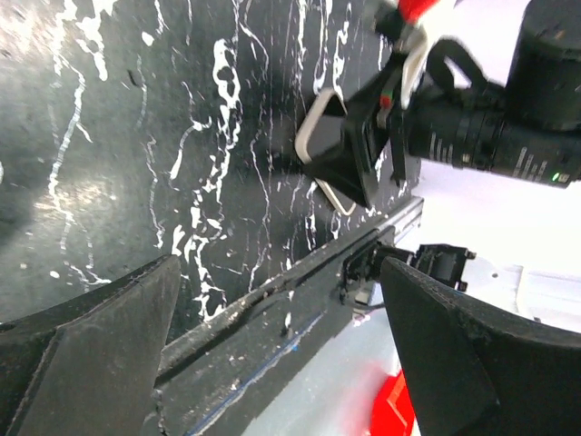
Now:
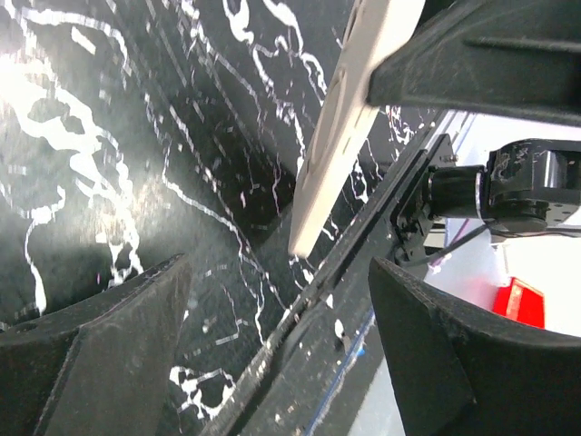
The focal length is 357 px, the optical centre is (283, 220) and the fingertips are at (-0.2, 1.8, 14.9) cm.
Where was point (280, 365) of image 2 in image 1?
[247, 319]
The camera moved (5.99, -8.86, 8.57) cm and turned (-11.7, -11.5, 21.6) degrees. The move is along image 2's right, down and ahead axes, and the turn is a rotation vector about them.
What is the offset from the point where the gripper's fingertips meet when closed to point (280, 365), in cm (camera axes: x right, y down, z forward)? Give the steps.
Match in image 1: (247, 319)
Lens distortion: small
With the camera's turn undone = (247, 319) rotated by (11.7, 11.5, -21.6) degrees = (342, 238)
Shift in y = 238 - 365 = -127 px
Pixels from centre = 238 - 220 = 18 px
Depth = (focal length × move down - pixels from centre × move ahead) / shift = (357 × (-8.86) - 18 × 8.57) / (-127) = (-3163.02 - 154.26) / (-127) = -3317.28 / (-127) = 26.1 cm
Right of the camera = (x - centre x) × depth / focal length = (280 - 283) × 26.1 / 357 = -0.2 cm
Down from the camera = (y - centre y) × depth / focal length = (365 - 220) × 26.1 / 357 = 10.6 cm
From the fingertips = (right, down, depth) - fingertips = (-0.2, 10.6, 26.1) - (-0.2, 1.8, 14.9) = (0.0, 8.8, 11.2) cm
Between the fingers? no
